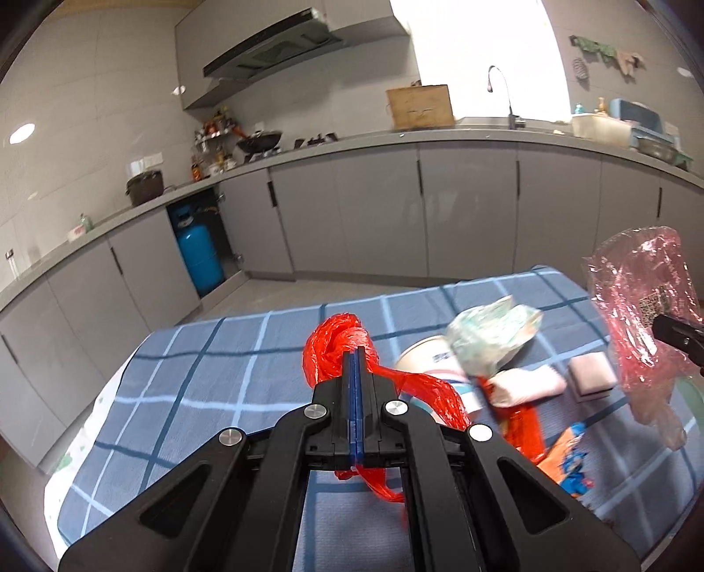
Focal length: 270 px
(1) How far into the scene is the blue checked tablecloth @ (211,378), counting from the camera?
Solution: The blue checked tablecloth @ (211,378) sits 1.2 ft from the camera.
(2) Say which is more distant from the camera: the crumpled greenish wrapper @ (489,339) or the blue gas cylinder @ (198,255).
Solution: Looking at the crumpled greenish wrapper @ (489,339) and the blue gas cylinder @ (198,255), the one further back is the blue gas cylinder.
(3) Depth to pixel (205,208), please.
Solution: The distance between the lens and pixel (205,208) is 5.4 ft.
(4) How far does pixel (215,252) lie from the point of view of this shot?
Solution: The z-distance from the camera to pixel (215,252) is 5.7 ft.
